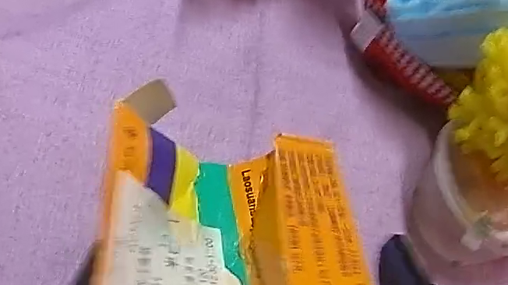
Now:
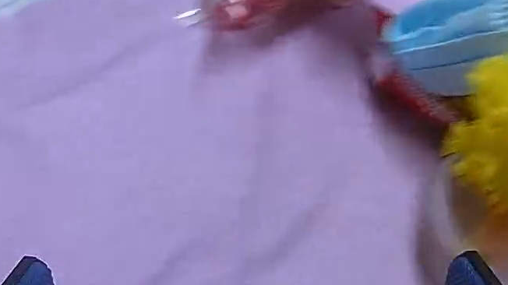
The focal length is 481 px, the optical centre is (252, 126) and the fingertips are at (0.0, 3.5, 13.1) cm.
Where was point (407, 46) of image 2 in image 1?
[404, 13]
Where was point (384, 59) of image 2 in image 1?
[374, 26]
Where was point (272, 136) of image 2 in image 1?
[259, 92]
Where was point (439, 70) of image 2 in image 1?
[437, 40]
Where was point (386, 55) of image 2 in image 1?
[377, 22]
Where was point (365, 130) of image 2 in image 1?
[350, 95]
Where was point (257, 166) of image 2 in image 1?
[245, 122]
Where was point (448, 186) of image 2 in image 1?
[447, 152]
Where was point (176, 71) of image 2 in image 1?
[153, 17]
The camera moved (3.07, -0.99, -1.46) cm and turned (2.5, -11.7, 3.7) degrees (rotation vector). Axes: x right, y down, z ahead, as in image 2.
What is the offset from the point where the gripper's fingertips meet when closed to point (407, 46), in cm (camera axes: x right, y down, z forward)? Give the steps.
Same point in image 1: (404, 13)
Lens distortion: noticeable, but triangulation still works here
Without the rotation = (404, 13) rotated by (-2.5, 11.7, -3.7) degrees = (511, 12)
Shift in x = 511 - 407 = 104 px
Pixels from centre = 511 - 252 = 259 px
Depth = (focal length * move right - pixels from centre * move ahead) / shift = (481 * 3.07 - 259 * (-1.46)) / 104 = (1476.67 - (-378.14)) / 104 = 1854.81 / 104 = 17.8 cm
Right of the camera: about 6.0 cm
Down from the camera: about -3.1 cm
Offset = (right, down, depth) - fingertips = (6.0, -3.1, 17.8) - (0.0, 3.5, 13.1) = (6.0, -6.6, 4.7) cm
Would the fingertips close on that exact spot? no
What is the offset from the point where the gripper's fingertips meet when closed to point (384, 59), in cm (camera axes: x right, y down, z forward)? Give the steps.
Same point in image 1: (374, 26)
Lens distortion: small
Without the rotation = (374, 26) rotated by (-2.5, 11.7, -3.7) degrees = (477, 30)
Shift in x = 477 - 384 = 93 px
Pixels from centre = 477 - 252 = 225 px
Depth = (focal length * move right - pixels from centre * move ahead) / shift = (481 * 3.07 - 225 * (-1.46)) / 93 = (1476.67 - (-328.5)) / 93 = 1805.17 / 93 = 19.4 cm
Right of the camera: about 5.5 cm
Down from the camera: about -2.8 cm
Offset = (right, down, depth) - fingertips = (5.5, -2.8, 19.4) - (0.0, 3.5, 13.1) = (5.5, -6.3, 6.3) cm
Would the fingertips close on that exact spot? no
